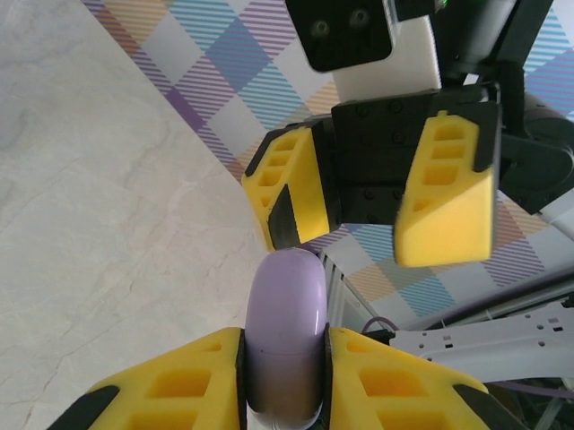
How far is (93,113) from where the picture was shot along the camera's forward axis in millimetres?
453

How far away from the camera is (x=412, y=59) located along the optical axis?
15.7 cm

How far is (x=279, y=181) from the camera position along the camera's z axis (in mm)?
146

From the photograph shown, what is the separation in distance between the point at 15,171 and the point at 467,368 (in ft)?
1.659

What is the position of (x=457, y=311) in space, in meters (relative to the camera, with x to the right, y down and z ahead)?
(0.378, 0.205, 0.751)

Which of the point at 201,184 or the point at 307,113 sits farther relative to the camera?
the point at 307,113

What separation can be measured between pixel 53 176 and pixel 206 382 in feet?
1.256

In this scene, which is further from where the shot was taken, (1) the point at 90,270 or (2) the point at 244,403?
(1) the point at 90,270

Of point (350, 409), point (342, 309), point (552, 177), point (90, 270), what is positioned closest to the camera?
point (350, 409)

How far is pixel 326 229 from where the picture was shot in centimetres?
18.3

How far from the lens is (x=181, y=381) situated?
6.9 centimetres

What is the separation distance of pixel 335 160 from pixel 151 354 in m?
0.285

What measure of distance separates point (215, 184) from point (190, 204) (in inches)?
3.22

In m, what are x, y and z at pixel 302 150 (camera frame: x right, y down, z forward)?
(0.009, -0.030, 0.158)

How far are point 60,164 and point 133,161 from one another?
0.096m

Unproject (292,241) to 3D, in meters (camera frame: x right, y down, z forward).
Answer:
(0.005, 0.011, 0.149)

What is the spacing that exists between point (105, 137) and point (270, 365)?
454mm

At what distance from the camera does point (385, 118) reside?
17.1cm

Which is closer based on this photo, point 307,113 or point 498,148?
point 498,148

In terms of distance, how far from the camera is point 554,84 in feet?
1.706

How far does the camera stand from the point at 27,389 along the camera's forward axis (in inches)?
10.50

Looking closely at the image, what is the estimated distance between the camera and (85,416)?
54mm

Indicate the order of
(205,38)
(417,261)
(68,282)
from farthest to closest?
(205,38)
(68,282)
(417,261)
